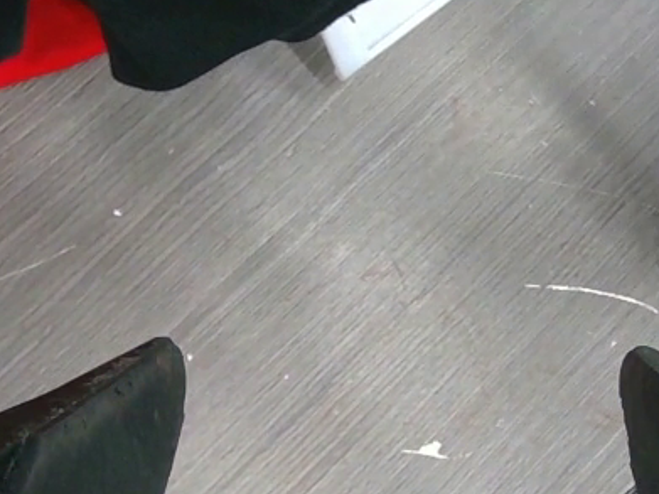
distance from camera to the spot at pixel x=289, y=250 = 35.1 centimeters
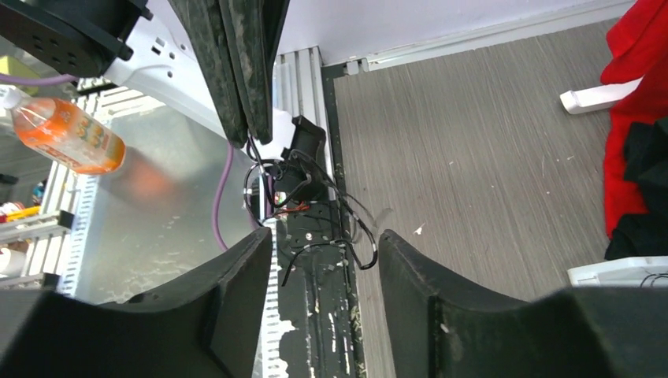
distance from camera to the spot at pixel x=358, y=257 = 50.1 centimeters
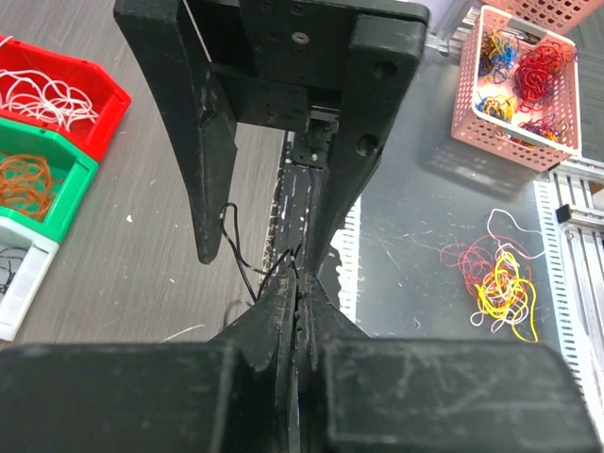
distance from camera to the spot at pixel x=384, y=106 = 13.7 centimeters
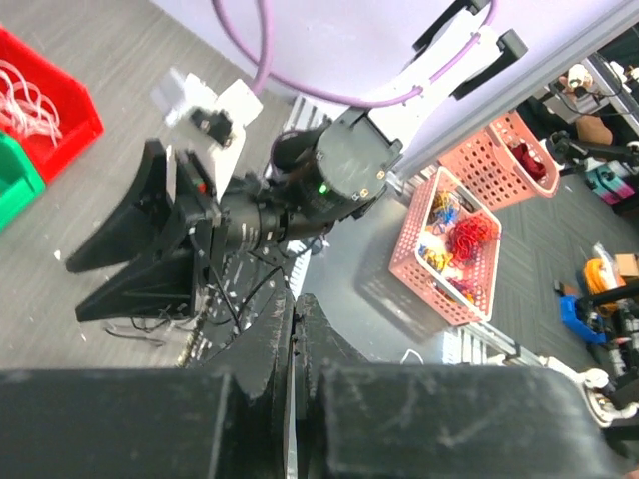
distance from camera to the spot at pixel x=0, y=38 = 50.1 centimeters
